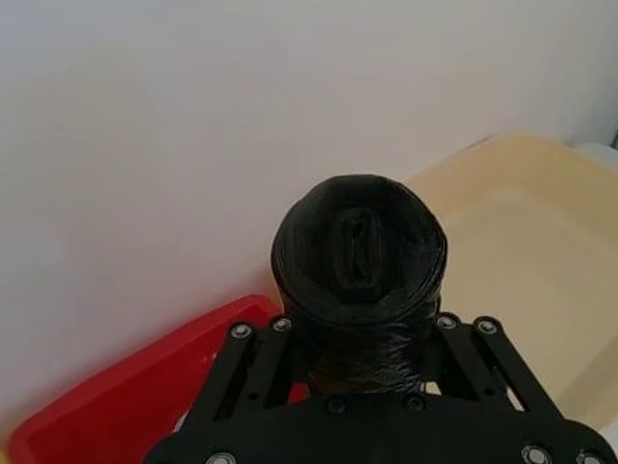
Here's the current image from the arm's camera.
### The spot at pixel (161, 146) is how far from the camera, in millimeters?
327 mm

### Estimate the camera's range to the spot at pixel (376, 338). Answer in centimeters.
13.5 cm

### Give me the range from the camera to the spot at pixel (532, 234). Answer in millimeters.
588 mm

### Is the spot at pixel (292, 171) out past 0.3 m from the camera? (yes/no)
yes

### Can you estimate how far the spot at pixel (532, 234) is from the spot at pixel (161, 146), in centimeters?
42.5 cm

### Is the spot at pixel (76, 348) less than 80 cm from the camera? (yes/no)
yes

